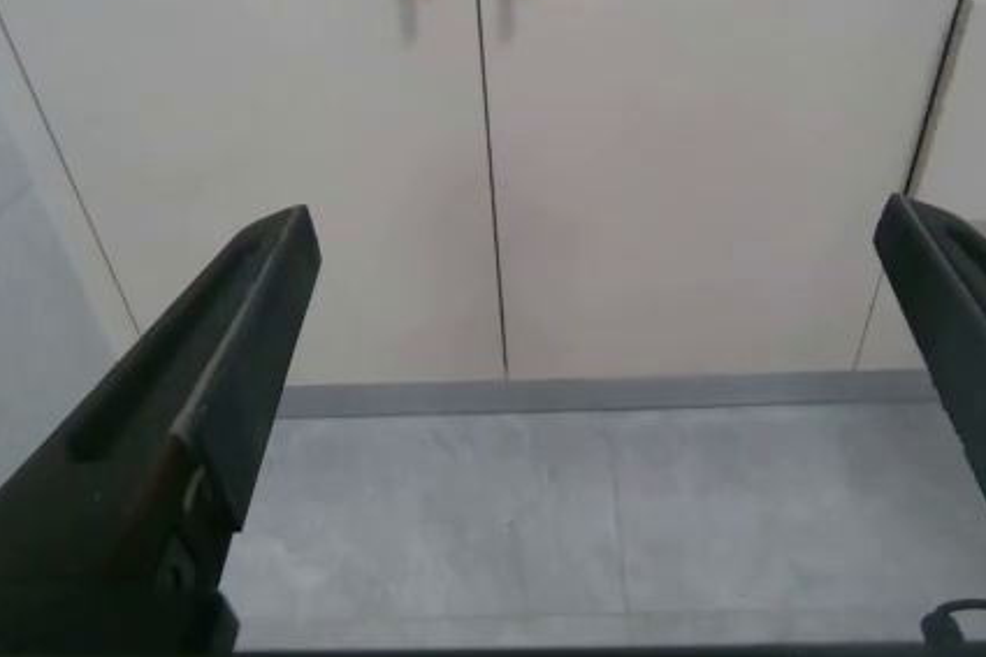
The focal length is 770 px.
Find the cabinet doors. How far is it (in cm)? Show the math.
Position in the image: (499, 110)
Endpoints: (490, 105), (919, 105)
Span in the image = 919 - 490 = 429 px
Physical span ~ 39.4 cm
Distance = focal length * physical span / span in the image = 770 * 39.4 / 429 = 70.7 cm
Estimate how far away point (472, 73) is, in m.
0.675
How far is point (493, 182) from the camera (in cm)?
74.4
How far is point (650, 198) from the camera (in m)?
0.757
